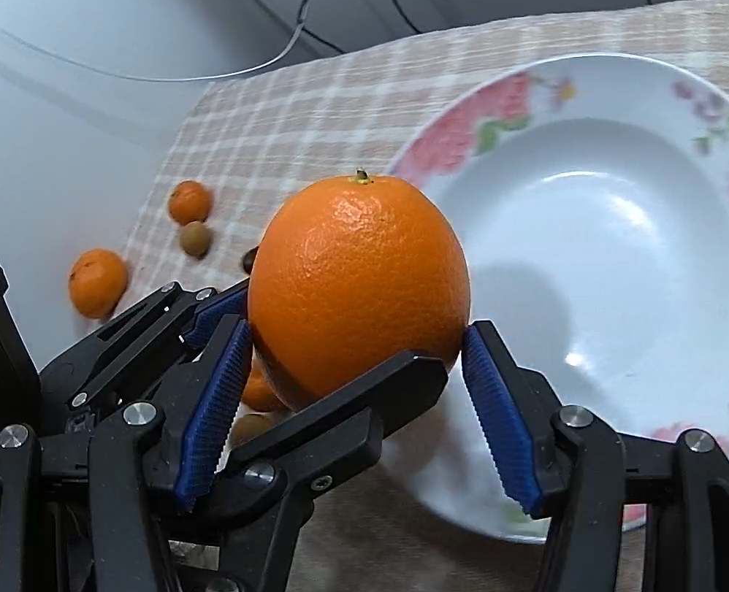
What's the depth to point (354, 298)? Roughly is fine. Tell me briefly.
The picture puts point (354, 298) at a depth of 105 millimetres.
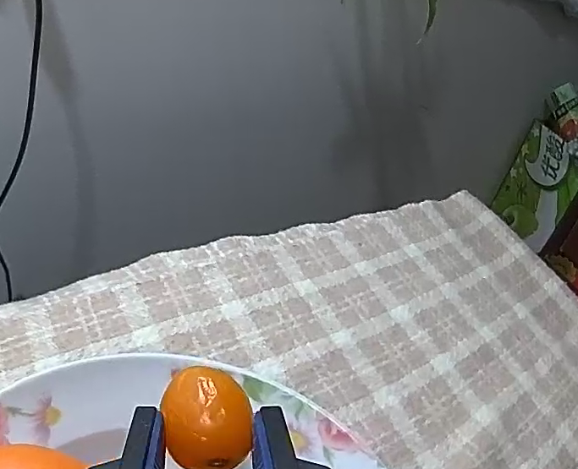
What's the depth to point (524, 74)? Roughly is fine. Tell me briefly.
The picture puts point (524, 74) at a depth of 640 millimetres.
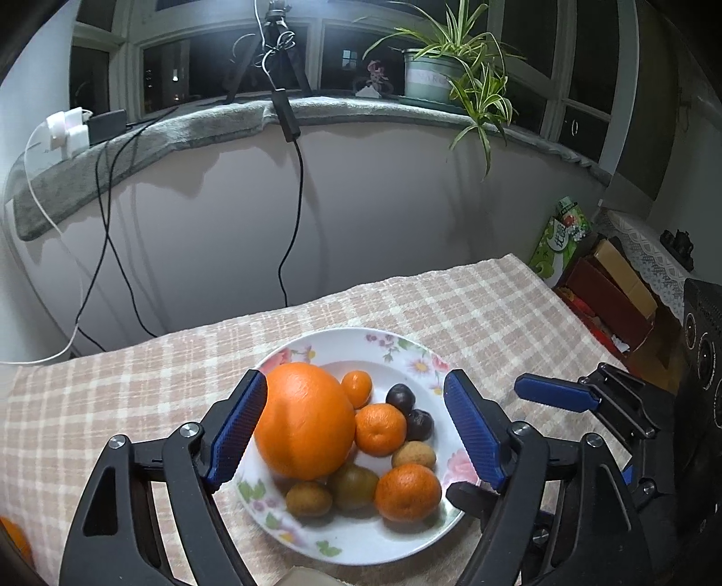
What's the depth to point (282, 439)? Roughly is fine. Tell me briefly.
The picture puts point (282, 439) at a depth of 133 millimetres.
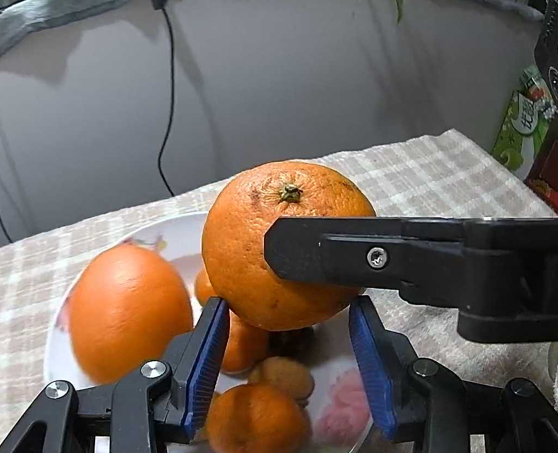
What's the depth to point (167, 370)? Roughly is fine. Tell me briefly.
The picture puts point (167, 370) at a depth of 77 millimetres.
